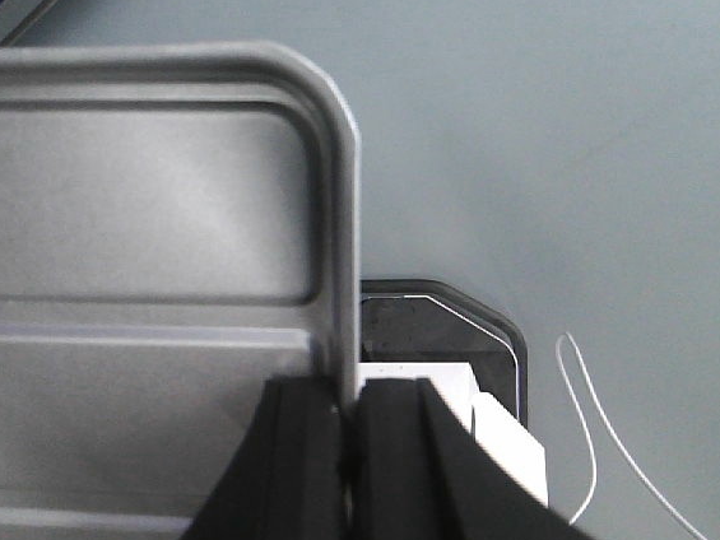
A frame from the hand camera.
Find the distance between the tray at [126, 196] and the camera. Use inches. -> 4.8 in
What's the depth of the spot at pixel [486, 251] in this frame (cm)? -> 107.0 cm
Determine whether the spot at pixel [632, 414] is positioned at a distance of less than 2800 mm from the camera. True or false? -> true
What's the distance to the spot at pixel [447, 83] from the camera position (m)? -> 0.900 m
